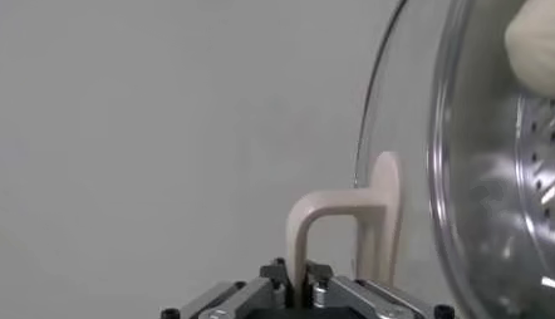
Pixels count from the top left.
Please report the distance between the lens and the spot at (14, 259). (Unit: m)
0.55 m
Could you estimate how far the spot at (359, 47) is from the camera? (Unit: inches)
20 in
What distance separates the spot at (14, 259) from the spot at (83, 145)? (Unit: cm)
19 cm
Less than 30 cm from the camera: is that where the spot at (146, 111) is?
no
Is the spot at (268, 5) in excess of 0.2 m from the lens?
yes
